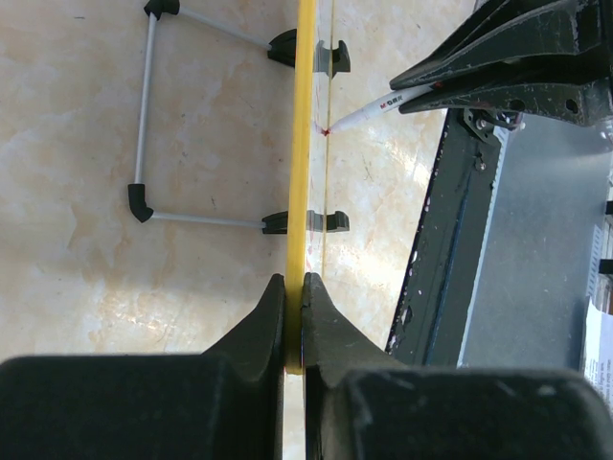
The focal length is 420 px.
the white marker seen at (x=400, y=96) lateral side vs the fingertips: right
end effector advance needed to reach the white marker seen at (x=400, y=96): 157 millimetres
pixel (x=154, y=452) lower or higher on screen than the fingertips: lower
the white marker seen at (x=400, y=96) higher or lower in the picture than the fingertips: higher
